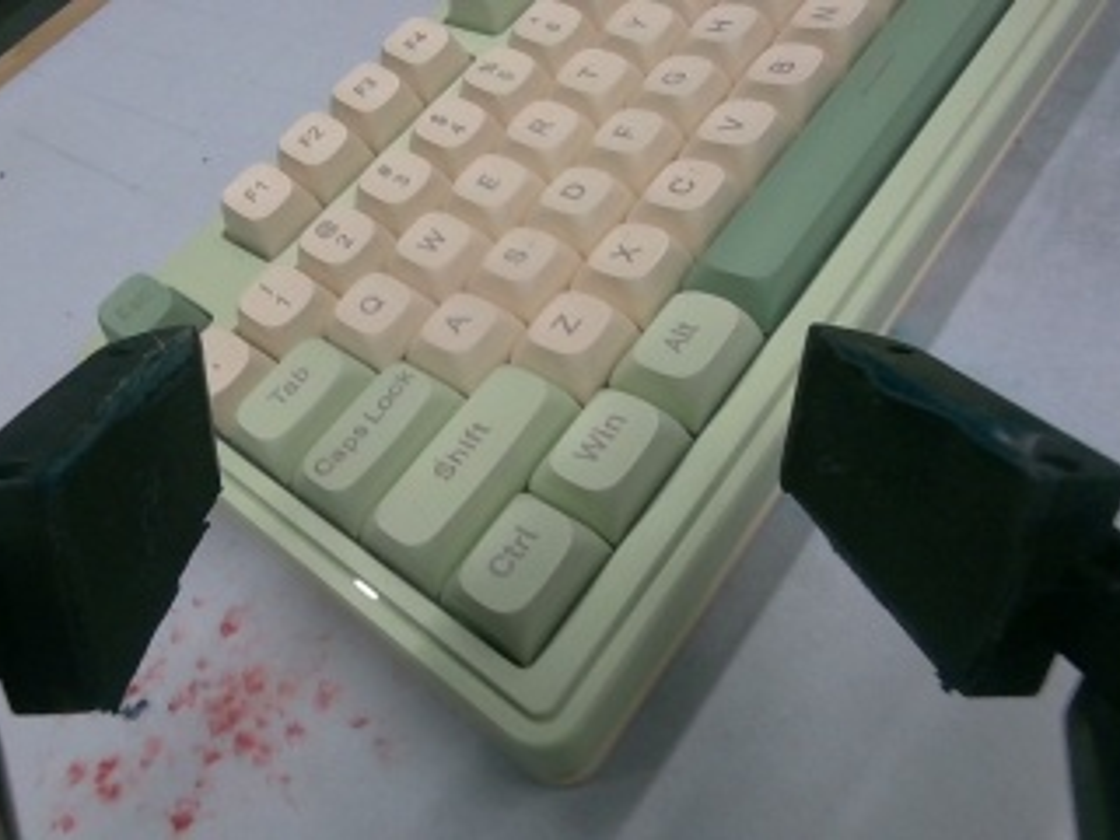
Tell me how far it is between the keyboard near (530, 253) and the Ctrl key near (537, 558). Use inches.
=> That's roughly 2.4 in.
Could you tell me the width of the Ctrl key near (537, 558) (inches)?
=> It's about 0.6 in across.
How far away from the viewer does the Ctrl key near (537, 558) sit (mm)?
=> The camera is 114 mm from the Ctrl key near (537, 558).
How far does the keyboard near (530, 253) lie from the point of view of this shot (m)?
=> 0.146 m from the camera.
